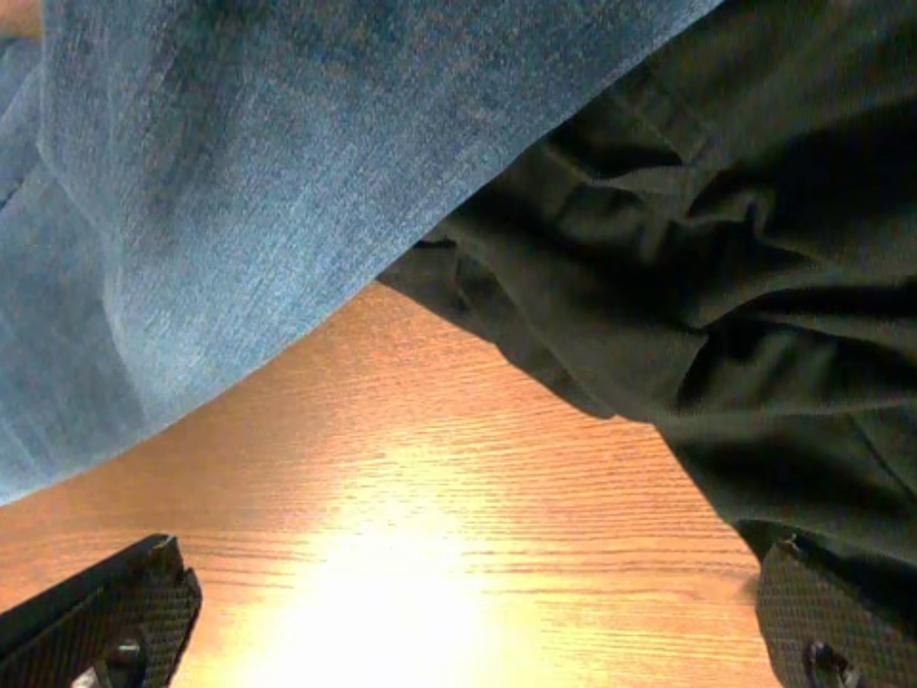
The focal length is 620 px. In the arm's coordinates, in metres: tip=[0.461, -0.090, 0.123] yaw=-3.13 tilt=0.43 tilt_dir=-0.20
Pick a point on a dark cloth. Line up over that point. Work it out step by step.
Dark cloth: pixel (770, 260)
Spot straight below the gripper: (611, 365)
Gap right in the picture ≈ 0.037 m
Gap up in the picture ≈ 0.033 m
Picture right, in the arm's axes = (cos(yaw), sin(yaw)) = (cos(-3.13), sin(-3.13)) = (-1.000, -0.012)
Picture up, in the arm's axes = (-sin(yaw), cos(yaw)) = (0.012, -1.000)
Move = gap right · picture right + gap up · picture up = 0.037 · (-1.000, -0.012) + 0.033 · (0.012, -1.000) = (-0.037, -0.033) m
Target = tip + move = (0.461, -0.090) + (-0.037, -0.033) = (0.424, -0.123) m
Distance to move = √((-0.037)² + (-0.033)²) = 0.050 m
Lined up before the move (within 0.02 m)? 0.050 ≥ 0.02, so no
